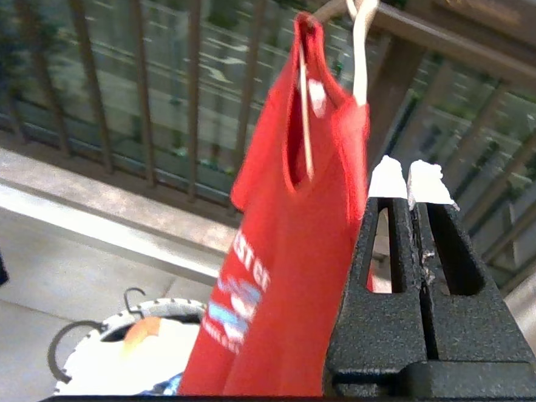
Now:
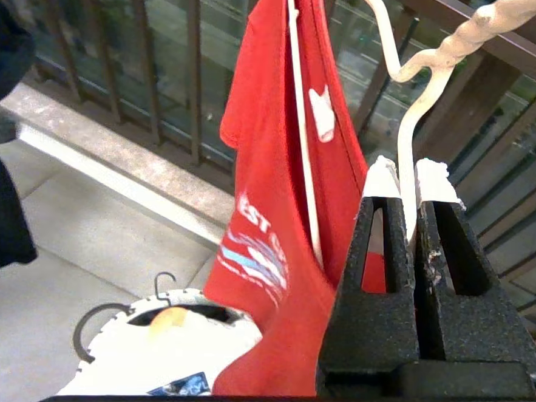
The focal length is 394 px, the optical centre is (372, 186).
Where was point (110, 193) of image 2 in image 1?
[61, 233]
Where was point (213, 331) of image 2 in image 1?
[189, 334]
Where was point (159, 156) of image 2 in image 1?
[113, 186]
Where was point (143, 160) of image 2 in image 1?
[96, 191]
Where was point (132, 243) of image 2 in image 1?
[92, 278]
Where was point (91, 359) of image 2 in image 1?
[68, 379]
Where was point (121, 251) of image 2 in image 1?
[80, 287]
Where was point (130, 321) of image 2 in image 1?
[104, 338]
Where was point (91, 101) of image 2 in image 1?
[35, 142]
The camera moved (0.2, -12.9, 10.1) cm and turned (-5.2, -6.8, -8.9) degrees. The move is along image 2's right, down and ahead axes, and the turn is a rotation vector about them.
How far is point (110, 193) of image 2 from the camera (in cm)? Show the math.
Match in image 1: (61, 233)
Lens distortion: too large to triangulate
Estimated depth: about 121.3 cm
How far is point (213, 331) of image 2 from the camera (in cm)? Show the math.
Match in image 1: (189, 334)
Lens distortion: small
With the camera's turn undone = (189, 334) rotated by (5.2, 6.8, 8.9) degrees = (231, 264)
Disparity in y = 264 - 331 = -67 px
Pixels from centre = 264 - 186 = 78 px
Depth = (focal length * move down - pixels from centre * move ahead) / disparity = (394 * (-12.9) - 78 * 10.1) / (-67) = (-5082.6 - 787.8) / (-67) = -5870.4 / (-67) = 87.6 cm
